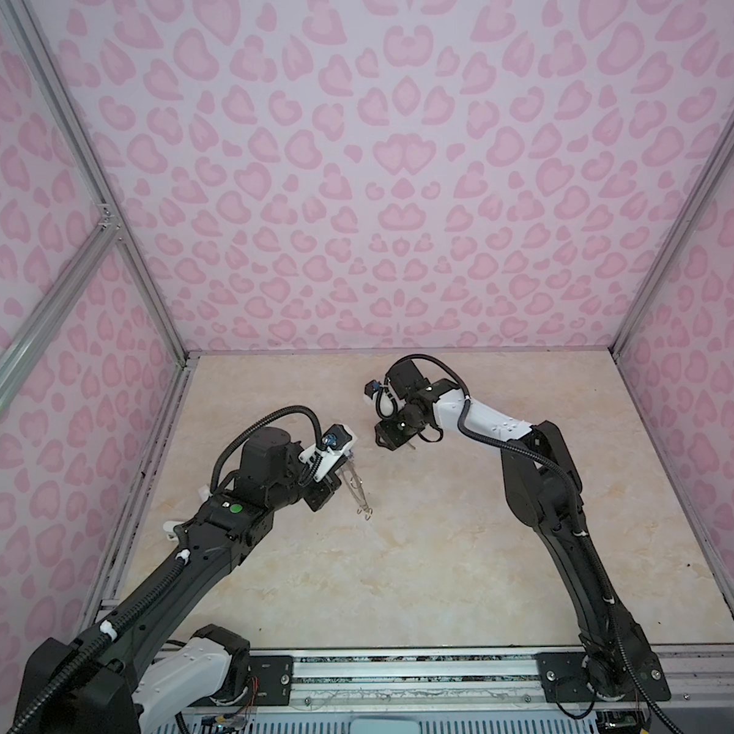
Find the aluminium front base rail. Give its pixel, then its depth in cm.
(364, 680), 76.3 cm
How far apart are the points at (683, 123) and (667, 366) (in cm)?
51.4
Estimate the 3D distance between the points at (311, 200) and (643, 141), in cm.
65.4
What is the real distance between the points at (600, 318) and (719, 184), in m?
0.385
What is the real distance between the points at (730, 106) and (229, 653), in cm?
122.8
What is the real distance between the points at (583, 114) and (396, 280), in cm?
48.7
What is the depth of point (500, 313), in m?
1.186
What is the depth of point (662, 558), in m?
0.881
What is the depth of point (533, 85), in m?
0.804
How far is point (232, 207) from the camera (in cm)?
95.9
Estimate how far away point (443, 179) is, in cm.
92.8
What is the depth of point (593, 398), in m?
1.138
